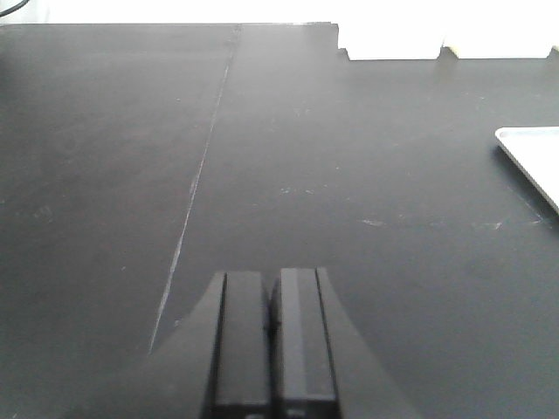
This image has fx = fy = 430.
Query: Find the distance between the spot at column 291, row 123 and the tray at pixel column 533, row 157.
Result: 23.7 centimeters
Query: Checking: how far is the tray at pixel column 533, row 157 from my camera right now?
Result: 40.6 centimeters
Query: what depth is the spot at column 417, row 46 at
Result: 61.6 centimeters
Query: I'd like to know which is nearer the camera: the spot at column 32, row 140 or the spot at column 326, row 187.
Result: The spot at column 326, row 187
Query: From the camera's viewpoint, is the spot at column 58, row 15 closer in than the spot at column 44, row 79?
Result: No
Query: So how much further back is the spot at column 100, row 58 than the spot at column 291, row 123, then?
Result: 17.5 centimeters
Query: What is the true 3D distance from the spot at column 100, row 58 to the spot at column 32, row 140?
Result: 24.9 centimeters
